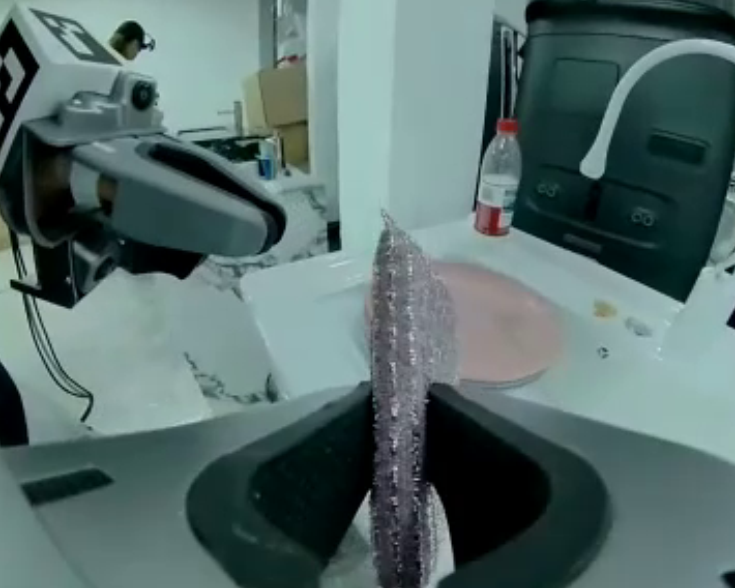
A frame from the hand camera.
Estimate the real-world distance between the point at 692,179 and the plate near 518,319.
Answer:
502 millimeters
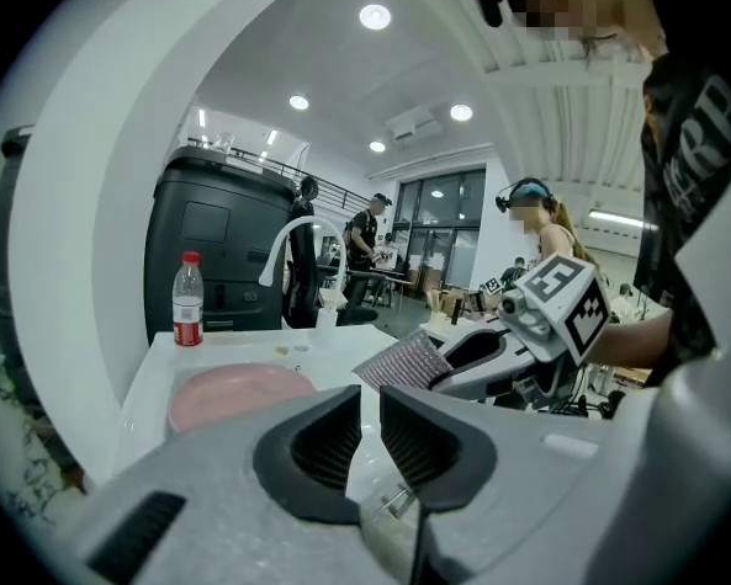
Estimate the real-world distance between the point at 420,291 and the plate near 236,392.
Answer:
5768 millimeters
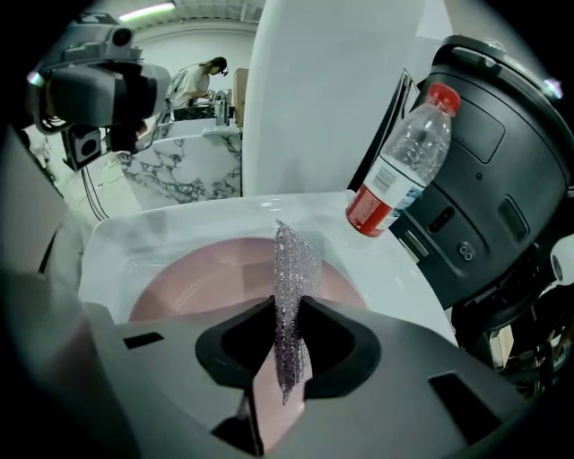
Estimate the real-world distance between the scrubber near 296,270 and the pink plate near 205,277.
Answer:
100 millimeters
